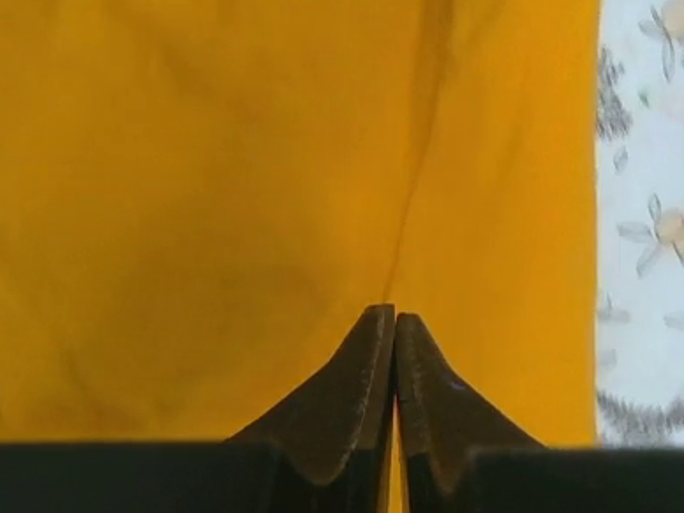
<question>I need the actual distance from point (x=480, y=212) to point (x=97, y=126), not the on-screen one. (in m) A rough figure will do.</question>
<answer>About 0.09 meters</answer>
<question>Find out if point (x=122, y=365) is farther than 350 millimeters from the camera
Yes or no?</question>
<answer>No</answer>
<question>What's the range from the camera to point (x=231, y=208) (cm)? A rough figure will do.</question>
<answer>About 17 centimeters</answer>
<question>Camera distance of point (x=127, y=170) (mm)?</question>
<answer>About 172 millimeters</answer>
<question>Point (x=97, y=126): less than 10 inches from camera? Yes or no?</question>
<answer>Yes</answer>
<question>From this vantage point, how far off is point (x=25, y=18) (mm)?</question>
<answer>About 157 millimeters</answer>
